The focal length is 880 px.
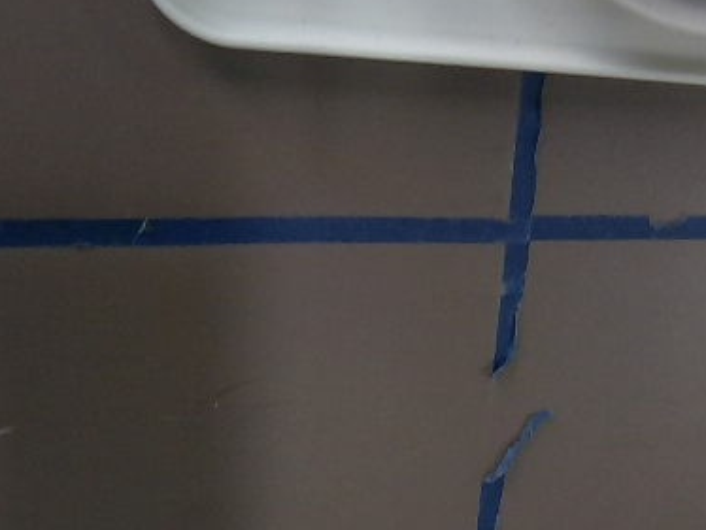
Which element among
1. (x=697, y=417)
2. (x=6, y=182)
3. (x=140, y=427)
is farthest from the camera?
(x=697, y=417)

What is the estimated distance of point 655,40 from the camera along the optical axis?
0.33 meters

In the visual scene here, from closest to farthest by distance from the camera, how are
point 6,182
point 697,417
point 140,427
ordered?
1. point 6,182
2. point 140,427
3. point 697,417

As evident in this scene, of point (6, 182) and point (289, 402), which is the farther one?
point (289, 402)

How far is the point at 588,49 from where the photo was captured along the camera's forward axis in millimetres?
320

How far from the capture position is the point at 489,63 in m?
0.30

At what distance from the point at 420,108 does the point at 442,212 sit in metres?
0.04

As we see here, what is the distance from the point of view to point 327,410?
334mm

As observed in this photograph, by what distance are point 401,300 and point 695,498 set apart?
166 millimetres

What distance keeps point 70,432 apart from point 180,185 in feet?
0.33

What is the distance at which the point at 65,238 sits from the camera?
0.972 feet

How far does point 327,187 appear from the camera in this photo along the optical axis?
313 millimetres

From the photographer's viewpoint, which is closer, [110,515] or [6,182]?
[6,182]

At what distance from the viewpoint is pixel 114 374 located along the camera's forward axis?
31.2 cm

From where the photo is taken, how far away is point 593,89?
1.077 feet

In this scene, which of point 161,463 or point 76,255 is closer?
point 76,255

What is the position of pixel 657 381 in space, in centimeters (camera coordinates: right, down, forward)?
(12.5, 4.8, 36.2)

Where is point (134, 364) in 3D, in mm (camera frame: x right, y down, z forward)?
(-79, 36, 313)

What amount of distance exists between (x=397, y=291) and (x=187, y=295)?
0.254 feet

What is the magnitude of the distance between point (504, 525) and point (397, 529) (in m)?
0.05

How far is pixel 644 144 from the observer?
0.34m

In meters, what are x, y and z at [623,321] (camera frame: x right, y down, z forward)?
(0.108, 0.023, 0.352)

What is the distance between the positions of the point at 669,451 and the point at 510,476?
72mm
